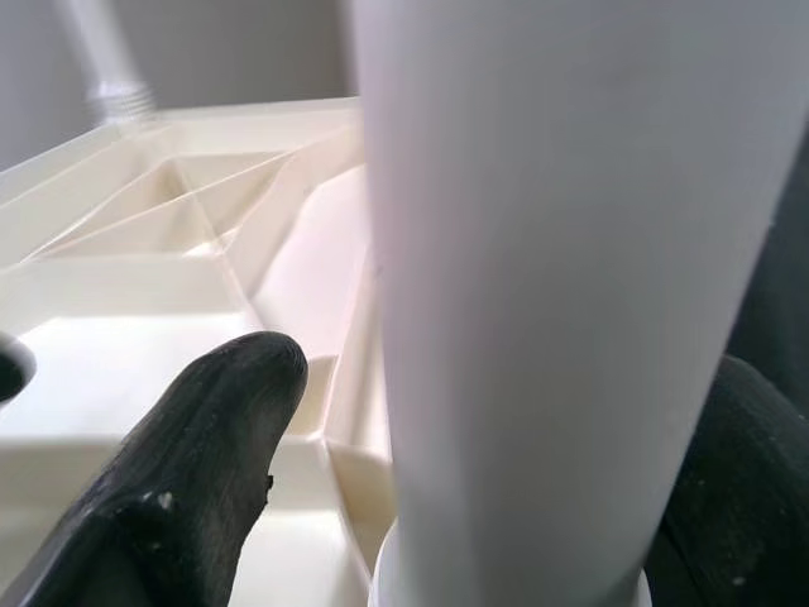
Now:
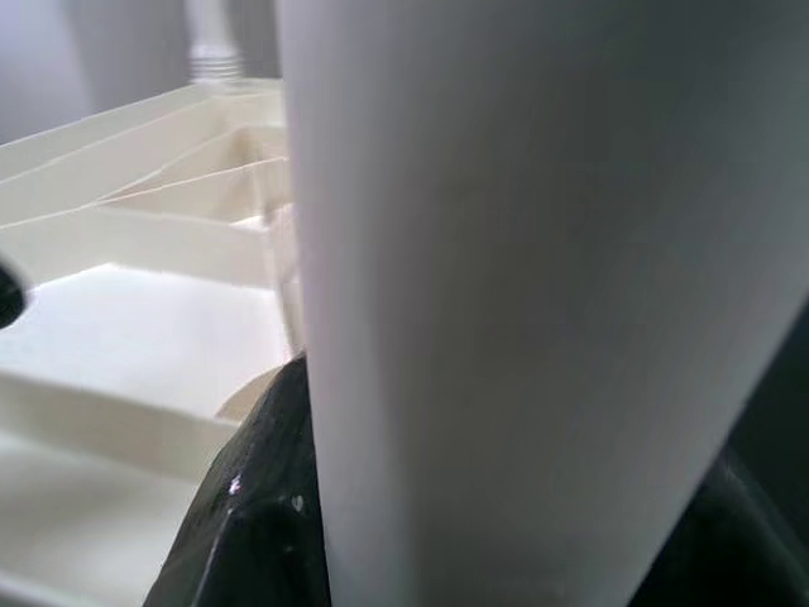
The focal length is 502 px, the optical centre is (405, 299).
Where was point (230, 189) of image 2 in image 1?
[170, 221]
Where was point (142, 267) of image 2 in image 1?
[95, 314]
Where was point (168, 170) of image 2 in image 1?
[99, 213]
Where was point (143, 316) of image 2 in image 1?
[110, 361]
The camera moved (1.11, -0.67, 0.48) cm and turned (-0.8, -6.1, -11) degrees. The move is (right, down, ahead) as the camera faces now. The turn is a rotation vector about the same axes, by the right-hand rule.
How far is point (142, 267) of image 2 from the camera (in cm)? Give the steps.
In image 1: (95, 314)
Lens distortion: small
Corrected for the turn = (95, 314) rotated by (0.8, 6.1, 11) degrees = (167, 255)
Shift in x = 167 - 142 = 25 px
Pixels from centre = 167 - 405 = -238 px
Depth = (focal length * move right - pixels from centre * move ahead) / shift = (502 * 1.11 - (-238) * 0.48) / 25 = (557.22 - (-114.24)) / 25 = 671.46 / 25 = 26.9 cm
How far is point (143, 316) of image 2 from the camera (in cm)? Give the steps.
In image 1: (110, 361)
Lens distortion: small
Corrected for the turn = (110, 361) rotated by (0.8, 6.1, 11) degrees = (173, 301)
Shift in x = 173 - 143 = 30 px
Pixels from centre = 173 - 405 = -232 px
Depth = (focal length * move right - pixels from centre * move ahead) / shift = (502 * 1.11 - (-232) * 0.48) / 30 = (557.22 - (-111.36)) / 30 = 668.58 / 30 = 22.3 cm
